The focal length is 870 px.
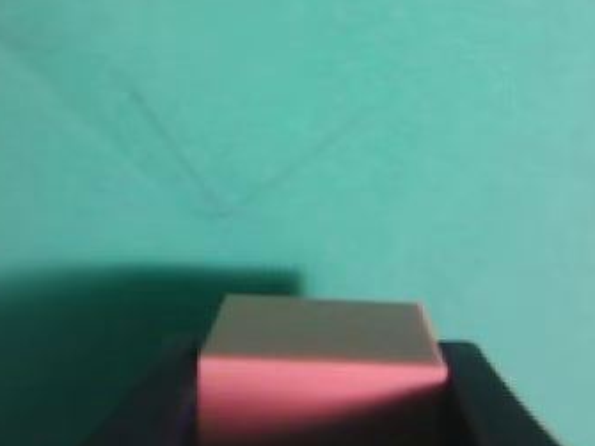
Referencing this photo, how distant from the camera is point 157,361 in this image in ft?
0.363

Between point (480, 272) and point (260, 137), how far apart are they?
4.7 cm

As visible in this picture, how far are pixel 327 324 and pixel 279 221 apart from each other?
4.0 cm

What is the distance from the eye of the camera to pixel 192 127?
0.155m

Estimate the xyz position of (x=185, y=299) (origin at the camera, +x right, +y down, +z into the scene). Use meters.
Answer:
(-0.020, 0.014, 0.160)

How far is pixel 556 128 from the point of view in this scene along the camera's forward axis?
0.506 feet

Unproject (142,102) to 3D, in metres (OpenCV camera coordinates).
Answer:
(-0.027, -0.021, 0.154)

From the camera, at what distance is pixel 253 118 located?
0.507ft

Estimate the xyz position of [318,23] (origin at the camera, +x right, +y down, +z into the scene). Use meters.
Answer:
(0.004, -0.035, 0.152)

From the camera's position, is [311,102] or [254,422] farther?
[311,102]

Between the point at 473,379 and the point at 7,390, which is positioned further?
the point at 7,390

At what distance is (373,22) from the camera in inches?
5.96

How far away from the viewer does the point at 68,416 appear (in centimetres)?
16.4

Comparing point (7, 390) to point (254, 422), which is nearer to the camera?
point (254, 422)

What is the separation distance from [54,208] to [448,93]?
0.241 ft

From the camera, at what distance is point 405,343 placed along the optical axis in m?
0.115

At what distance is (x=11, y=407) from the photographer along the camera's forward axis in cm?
16.4

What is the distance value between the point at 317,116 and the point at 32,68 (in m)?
0.051

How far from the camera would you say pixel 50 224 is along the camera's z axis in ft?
0.518

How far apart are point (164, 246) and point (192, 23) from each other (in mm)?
40

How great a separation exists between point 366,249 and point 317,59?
0.035 metres
